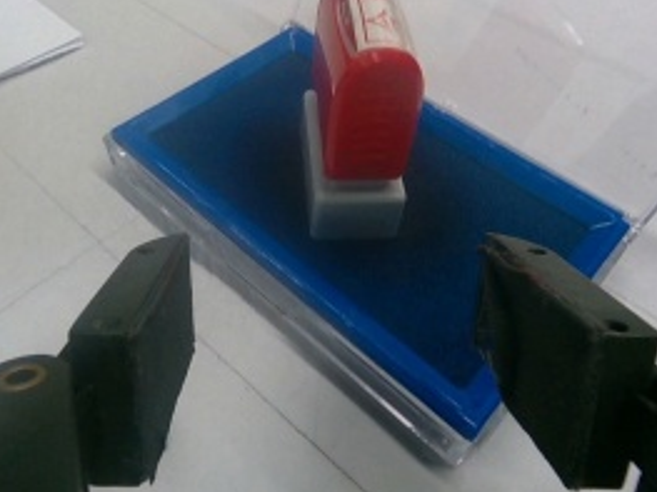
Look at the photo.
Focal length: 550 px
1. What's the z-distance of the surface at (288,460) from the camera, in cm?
12.9 cm from the camera.
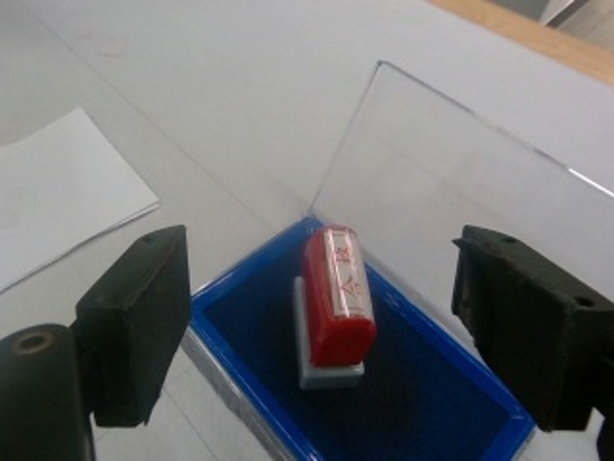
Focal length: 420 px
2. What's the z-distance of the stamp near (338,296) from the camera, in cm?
13.9 cm from the camera.
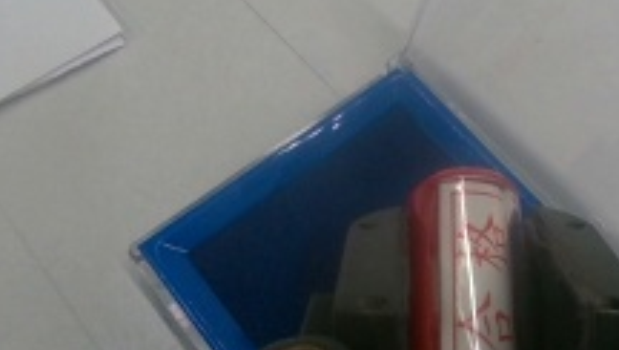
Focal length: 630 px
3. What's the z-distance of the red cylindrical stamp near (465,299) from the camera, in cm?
8.8 cm from the camera.
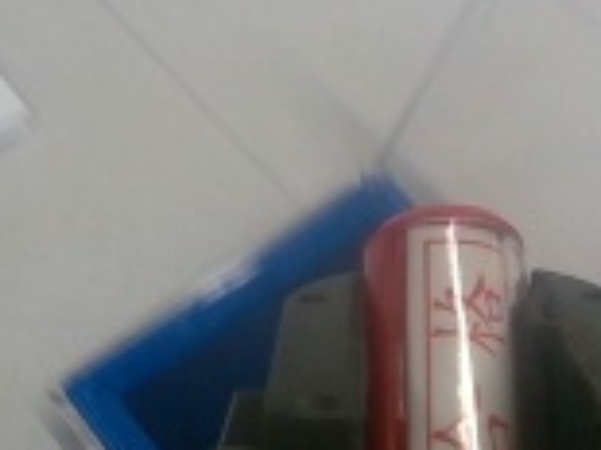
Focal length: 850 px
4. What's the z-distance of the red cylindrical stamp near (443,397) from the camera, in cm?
8.9 cm from the camera.
